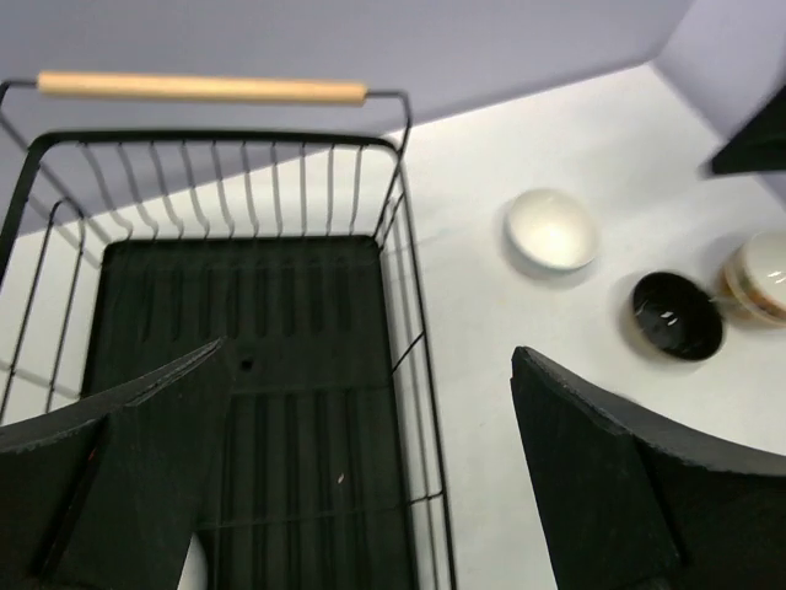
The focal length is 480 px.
(1) From the tips of the fingers, how far forward along the approach axis is the dish rack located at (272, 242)? Answer in a sentence.
Solution: Depth-wise, along the approach, the dish rack lies in front of the fingers by 32.1 cm.
(2) The gripper needs to line up with the dish rack; what side-to-side move does that take? Answer in a sentence.
Solution: The off-center distance of the dish rack from the gripper centerline is 13.7 cm left.
